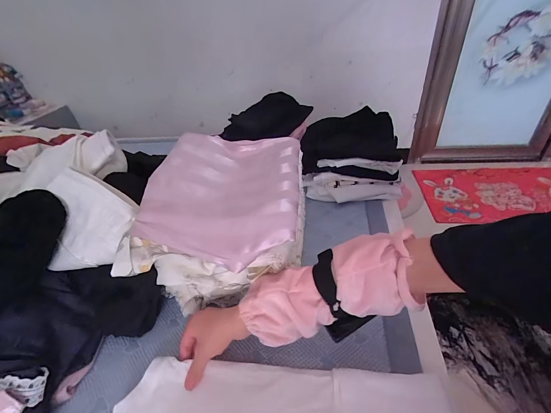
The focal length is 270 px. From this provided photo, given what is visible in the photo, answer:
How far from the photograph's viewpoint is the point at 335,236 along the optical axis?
57.6 centimetres

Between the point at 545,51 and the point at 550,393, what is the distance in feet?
6.315

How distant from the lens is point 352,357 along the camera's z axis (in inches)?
15.06

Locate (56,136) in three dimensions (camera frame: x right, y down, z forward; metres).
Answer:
(-0.826, -0.266, 1.029)

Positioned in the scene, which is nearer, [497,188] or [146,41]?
[146,41]

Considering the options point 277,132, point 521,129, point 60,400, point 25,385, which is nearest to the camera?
point 25,385

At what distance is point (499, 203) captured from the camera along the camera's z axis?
51.51 inches

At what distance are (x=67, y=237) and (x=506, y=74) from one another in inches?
85.27

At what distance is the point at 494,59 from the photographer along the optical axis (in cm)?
154.8

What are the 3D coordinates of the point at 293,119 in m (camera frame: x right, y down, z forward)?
(0.056, -0.267, 0.837)

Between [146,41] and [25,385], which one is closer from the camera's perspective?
[25,385]

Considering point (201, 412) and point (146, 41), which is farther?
point (146, 41)

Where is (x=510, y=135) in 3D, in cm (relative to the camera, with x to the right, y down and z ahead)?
(144.9, -43.9, 168.3)

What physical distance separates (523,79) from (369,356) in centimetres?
200.5

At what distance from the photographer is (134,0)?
90.9cm

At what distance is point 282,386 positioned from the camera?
35.2cm

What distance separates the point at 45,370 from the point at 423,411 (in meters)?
0.465

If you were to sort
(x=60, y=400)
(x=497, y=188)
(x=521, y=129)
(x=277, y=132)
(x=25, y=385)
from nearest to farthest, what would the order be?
(x=25, y=385), (x=60, y=400), (x=277, y=132), (x=497, y=188), (x=521, y=129)

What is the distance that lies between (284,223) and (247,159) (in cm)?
19.9

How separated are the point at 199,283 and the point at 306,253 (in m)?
0.225

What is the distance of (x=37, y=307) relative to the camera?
39.7 centimetres

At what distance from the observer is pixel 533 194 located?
132.3cm

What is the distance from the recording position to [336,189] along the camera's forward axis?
66.0cm
